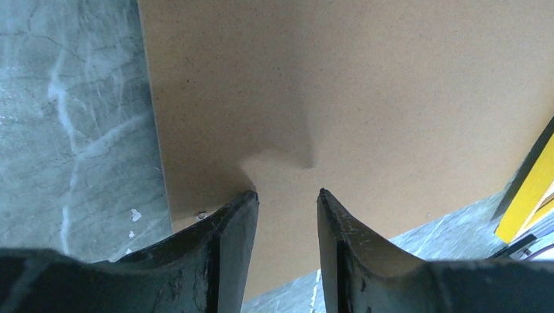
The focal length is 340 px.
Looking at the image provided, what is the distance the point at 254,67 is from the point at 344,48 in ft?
0.122

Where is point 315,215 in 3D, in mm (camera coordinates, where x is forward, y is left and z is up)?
(192, -22, -34)

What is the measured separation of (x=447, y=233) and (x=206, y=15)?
32.5 centimetres

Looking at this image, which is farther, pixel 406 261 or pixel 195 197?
pixel 195 197

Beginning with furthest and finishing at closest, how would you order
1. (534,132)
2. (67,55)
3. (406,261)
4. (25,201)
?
1. (534,132)
2. (25,201)
3. (67,55)
4. (406,261)

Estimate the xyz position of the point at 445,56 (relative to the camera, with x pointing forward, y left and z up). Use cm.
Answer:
(15.8, -8.2, 4.9)

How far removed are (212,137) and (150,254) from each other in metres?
0.058

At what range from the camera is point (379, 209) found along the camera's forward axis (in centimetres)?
22.5

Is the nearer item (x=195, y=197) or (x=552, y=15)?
(x=195, y=197)

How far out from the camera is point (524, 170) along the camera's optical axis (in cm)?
31.6

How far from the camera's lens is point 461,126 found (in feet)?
0.677

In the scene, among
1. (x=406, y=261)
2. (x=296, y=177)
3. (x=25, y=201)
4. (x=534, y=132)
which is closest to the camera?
(x=406, y=261)

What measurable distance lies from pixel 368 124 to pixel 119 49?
11.3 centimetres

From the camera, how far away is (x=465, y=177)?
26.0 cm

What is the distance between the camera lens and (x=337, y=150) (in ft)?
0.540

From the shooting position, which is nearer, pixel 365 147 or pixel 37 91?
pixel 37 91

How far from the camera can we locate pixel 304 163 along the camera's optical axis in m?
0.160

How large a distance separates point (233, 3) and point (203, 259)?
0.073 m

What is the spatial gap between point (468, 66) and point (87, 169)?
0.182m

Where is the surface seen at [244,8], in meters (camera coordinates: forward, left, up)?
(0.103, 0.010, 0.045)

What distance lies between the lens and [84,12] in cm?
8.7

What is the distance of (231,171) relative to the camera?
14.2cm

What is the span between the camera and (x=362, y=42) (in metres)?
0.130
